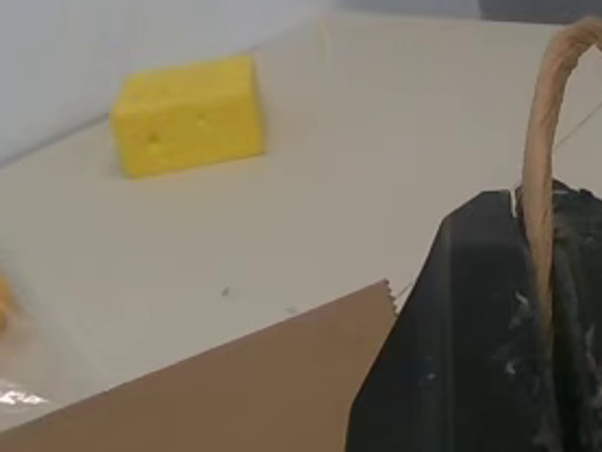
point (557,266) or point (1,153) nearer camera: Point (557,266)
Distance (point (531,292), point (1,153)): 0.695 metres
point (531,292) depth value: 0.067 metres
